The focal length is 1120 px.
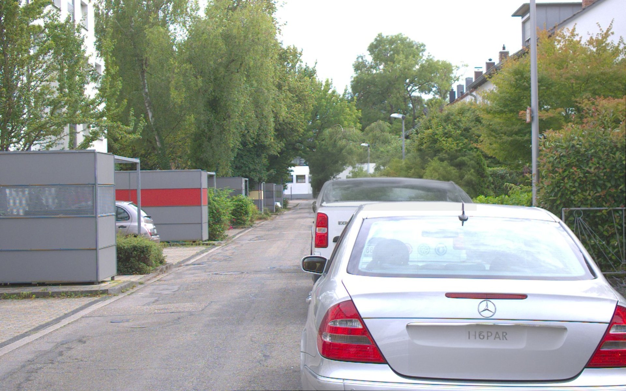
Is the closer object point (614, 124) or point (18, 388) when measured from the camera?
point (18, 388)

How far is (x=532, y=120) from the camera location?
1853 centimetres

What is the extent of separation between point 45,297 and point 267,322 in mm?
6012

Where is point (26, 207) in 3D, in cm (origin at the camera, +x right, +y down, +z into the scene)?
(-480, 26, 1890)

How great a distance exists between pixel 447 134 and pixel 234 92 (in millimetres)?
16501

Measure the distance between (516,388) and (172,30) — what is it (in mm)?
43489

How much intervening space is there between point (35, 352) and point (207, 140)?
40.0m

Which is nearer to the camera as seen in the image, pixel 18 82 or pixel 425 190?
pixel 425 190

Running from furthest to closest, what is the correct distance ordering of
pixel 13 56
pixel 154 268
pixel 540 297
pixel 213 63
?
pixel 213 63
pixel 13 56
pixel 154 268
pixel 540 297

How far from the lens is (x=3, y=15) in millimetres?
23318

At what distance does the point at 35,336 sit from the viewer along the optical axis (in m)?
12.7

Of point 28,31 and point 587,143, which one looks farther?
point 28,31

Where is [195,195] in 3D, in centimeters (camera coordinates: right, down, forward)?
(-362, 12, 3499)

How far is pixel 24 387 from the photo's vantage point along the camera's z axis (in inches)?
362

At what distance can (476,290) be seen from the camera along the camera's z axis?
5401mm

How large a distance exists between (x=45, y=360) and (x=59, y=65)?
47.3ft

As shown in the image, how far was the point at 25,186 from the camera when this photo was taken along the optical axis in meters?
19.0

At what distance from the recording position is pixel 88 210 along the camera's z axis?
62.2ft

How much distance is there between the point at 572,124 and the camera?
1828 cm

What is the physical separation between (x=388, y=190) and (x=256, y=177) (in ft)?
144

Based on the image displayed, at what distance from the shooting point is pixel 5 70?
920 inches

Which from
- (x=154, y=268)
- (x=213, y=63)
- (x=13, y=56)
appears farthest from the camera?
(x=213, y=63)

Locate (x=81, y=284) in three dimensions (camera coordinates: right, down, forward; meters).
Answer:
(-3.98, 1.60, 19.35)
